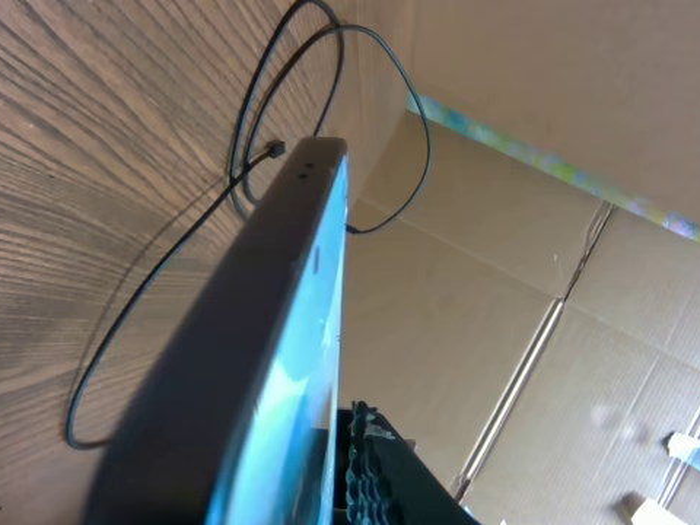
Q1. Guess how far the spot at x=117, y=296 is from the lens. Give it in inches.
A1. Its depth is about 12.0in.

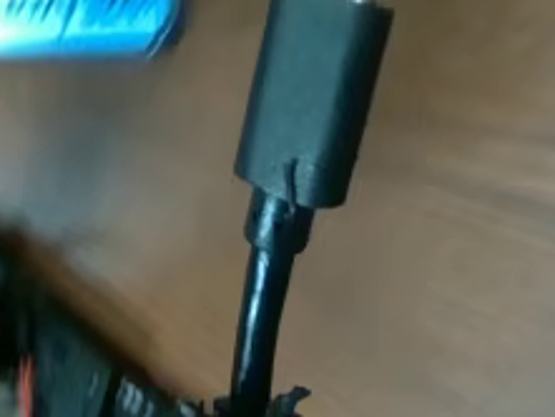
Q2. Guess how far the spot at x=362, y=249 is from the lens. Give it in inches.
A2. Its depth is about 14.8in.

